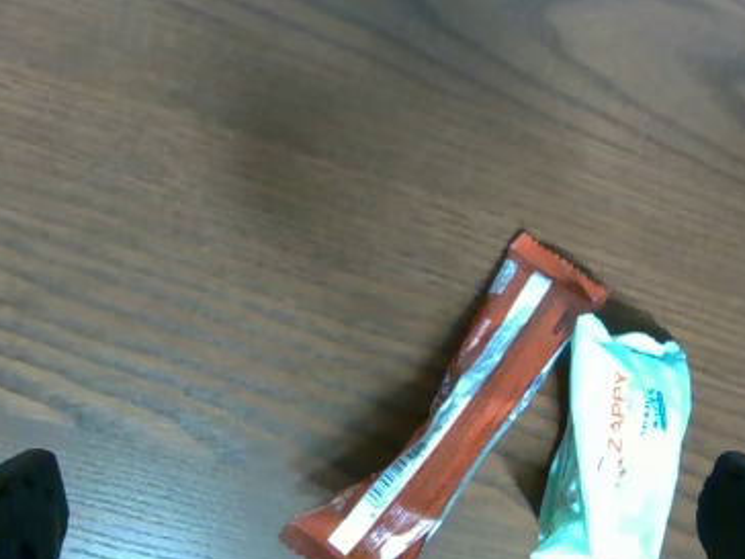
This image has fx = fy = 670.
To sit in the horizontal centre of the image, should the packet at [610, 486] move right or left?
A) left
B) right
A
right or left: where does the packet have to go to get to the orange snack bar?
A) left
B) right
A
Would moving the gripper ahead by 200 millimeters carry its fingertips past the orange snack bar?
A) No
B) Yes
B
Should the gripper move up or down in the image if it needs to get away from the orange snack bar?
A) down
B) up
B
